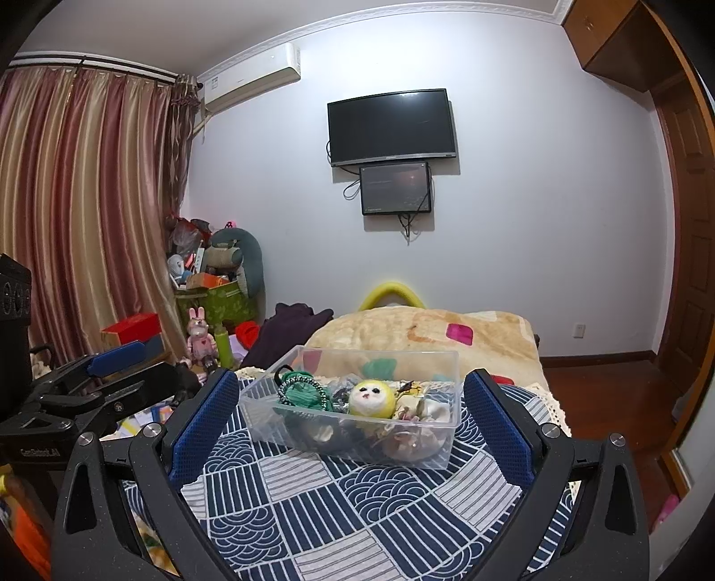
Which has the lower depth value, point (182, 148) or point (275, 348)?
Answer:
point (275, 348)
Which has the lower depth value, point (260, 91) or point (147, 430)?
Answer:
point (147, 430)
Which has the lower depth value, point (358, 342) or point (313, 118)?
Answer:
point (358, 342)
